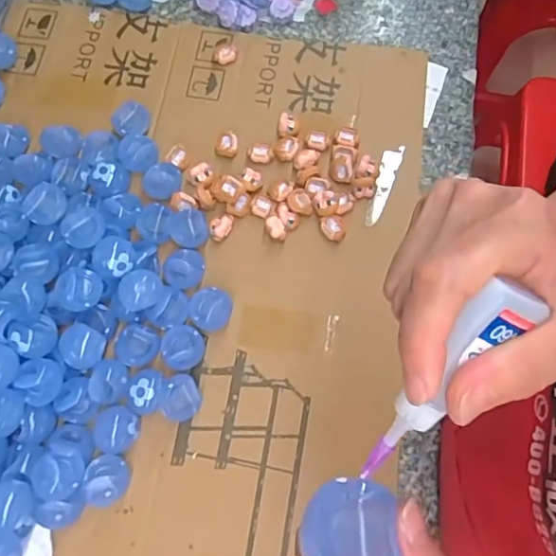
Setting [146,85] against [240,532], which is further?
[146,85]

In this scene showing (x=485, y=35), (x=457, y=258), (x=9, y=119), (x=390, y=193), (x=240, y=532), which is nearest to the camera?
(x=457, y=258)

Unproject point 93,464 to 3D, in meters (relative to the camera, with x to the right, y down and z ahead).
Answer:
(-0.169, 0.167, 0.552)

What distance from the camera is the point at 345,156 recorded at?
1.995ft

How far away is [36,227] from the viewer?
0.58 meters

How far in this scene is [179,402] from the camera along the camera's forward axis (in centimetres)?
55.6

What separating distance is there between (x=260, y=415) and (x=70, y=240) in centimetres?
25.9

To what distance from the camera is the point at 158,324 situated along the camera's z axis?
1.896 ft

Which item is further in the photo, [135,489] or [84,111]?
[84,111]

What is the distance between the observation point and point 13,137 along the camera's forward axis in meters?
0.62

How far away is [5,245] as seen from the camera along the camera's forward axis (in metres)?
0.56

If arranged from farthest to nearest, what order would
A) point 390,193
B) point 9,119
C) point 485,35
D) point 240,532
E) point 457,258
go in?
point 485,35 > point 9,119 > point 390,193 > point 240,532 > point 457,258

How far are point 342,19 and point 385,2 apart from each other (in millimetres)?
64

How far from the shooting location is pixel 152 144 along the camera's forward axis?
1.991ft

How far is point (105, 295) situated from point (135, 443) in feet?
0.48

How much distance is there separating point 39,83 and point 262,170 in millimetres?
299

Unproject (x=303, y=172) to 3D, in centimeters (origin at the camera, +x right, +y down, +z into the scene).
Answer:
(3.0, -12.1, 61.0)

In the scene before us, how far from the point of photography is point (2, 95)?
65.4cm

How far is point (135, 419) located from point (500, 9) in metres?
0.98

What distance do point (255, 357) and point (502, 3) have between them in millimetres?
867

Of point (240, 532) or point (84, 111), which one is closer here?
point (240, 532)

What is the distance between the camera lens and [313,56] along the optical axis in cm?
65.7

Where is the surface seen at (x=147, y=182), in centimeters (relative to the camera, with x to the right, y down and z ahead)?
(-14.2, -10.9, 60.9)
